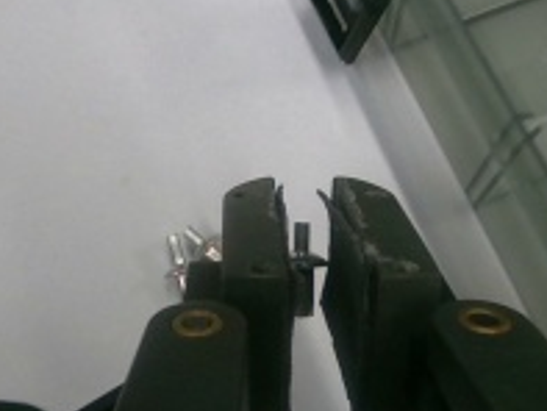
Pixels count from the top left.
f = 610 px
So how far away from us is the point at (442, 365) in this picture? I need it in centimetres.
It's about 7.0 centimetres away.

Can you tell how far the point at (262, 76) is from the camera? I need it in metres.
The point at (262, 76) sits about 0.169 metres away.

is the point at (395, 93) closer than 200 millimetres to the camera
yes

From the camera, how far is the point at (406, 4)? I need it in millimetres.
Looks like 140 millimetres.

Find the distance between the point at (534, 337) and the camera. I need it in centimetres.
7.0 centimetres from the camera.

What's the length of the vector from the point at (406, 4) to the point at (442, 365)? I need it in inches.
I get 3.8 inches.

